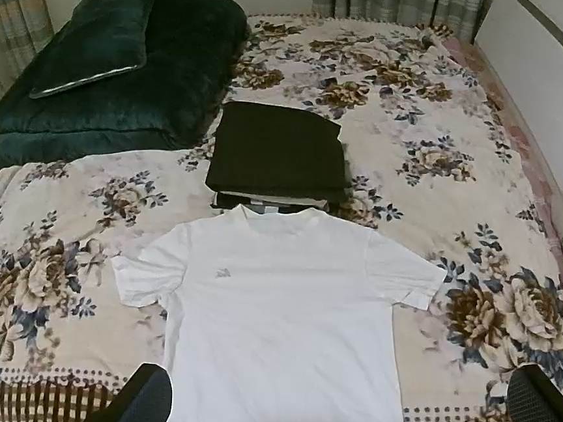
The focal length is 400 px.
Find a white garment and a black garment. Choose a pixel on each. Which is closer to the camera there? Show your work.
White garment: pixel (279, 327), depth ≈ 53.3 cm
Black garment: pixel (279, 151), depth ≈ 67.2 cm
Compare the depths: 53.3 < 67.2
Closer to the camera: white garment
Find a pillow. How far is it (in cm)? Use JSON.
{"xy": [101, 42], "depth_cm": 93.6}
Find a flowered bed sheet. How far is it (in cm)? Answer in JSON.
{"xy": [25, 286], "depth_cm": 57.5}
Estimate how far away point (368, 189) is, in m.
0.740
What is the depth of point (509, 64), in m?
1.300
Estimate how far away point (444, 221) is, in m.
0.698
